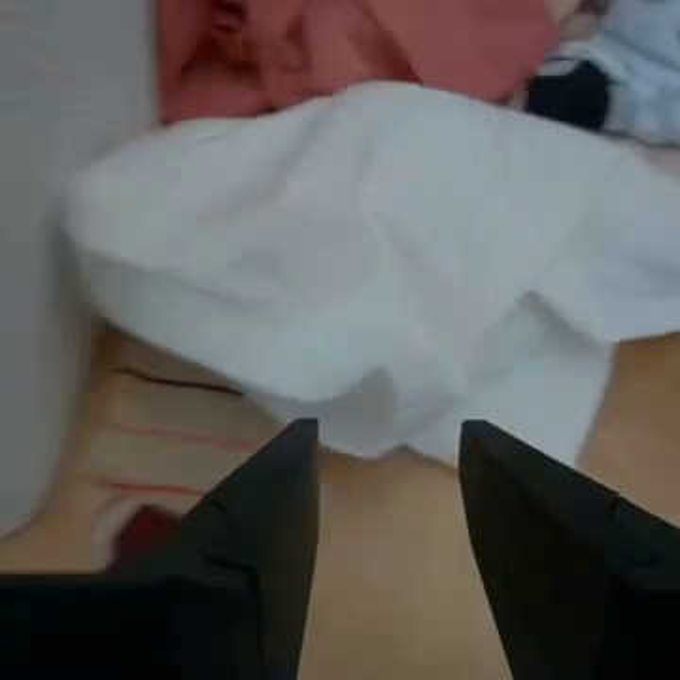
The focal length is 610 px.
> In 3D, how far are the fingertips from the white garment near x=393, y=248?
106 mm
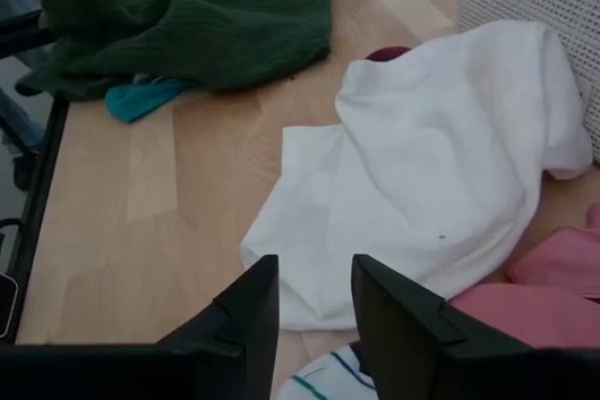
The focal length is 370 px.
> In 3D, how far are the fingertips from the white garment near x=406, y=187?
131 mm
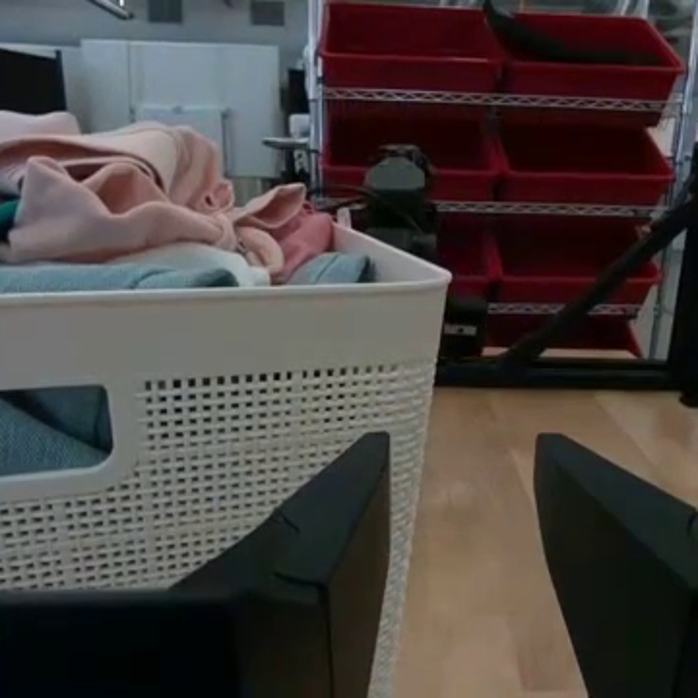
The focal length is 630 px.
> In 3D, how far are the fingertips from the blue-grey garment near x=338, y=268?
164 mm
